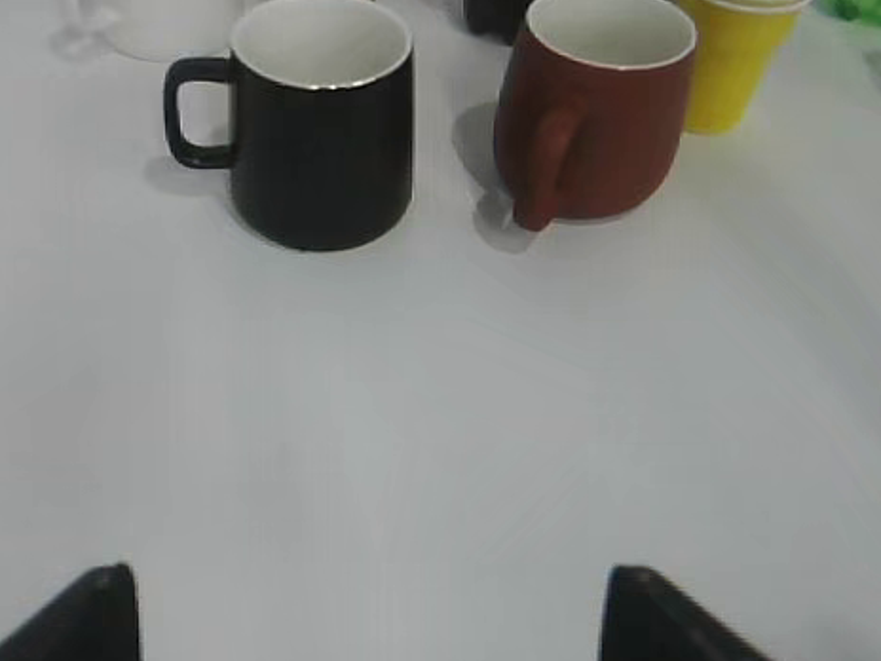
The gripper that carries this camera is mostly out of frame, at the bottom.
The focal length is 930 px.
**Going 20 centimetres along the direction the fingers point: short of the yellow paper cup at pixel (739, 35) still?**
yes

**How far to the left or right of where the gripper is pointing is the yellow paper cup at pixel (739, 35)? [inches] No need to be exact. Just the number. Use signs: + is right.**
+7

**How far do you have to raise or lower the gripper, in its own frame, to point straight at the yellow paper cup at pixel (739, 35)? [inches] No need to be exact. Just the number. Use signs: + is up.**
+3

